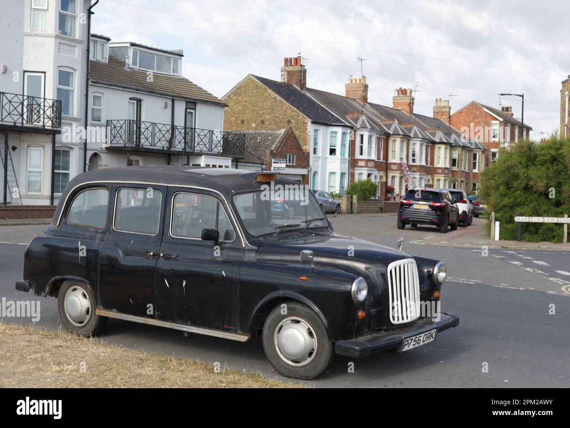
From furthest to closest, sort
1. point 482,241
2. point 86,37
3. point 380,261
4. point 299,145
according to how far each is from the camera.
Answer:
point 299,145
point 86,37
point 482,241
point 380,261

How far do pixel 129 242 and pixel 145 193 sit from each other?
546mm

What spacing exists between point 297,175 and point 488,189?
26.2 meters

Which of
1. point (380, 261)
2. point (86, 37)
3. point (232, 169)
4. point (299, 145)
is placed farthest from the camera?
point (299, 145)

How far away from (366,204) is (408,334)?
43630mm

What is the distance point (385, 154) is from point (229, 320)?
5679 centimetres

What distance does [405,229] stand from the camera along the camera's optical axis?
3072 centimetres

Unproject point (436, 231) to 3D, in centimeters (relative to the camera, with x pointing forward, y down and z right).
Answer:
(3030, 77, 670)

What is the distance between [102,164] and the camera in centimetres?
3453

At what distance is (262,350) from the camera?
7.27 meters

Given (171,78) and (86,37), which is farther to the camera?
(171,78)

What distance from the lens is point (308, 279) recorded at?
19.9ft

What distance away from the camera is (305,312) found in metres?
6.09

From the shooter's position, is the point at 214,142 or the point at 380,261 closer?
the point at 380,261

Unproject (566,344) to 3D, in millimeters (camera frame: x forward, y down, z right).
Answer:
(7920, 1511, 3257)

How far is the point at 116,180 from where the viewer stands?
7565 mm

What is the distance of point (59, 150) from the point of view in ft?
106

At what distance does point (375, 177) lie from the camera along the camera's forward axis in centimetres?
6047

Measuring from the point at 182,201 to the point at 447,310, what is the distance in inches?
182

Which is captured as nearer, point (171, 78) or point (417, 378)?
point (417, 378)

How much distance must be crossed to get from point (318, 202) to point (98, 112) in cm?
2840

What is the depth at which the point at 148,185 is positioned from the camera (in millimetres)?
7288

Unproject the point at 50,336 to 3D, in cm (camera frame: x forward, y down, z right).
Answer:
(748, 134, -257)
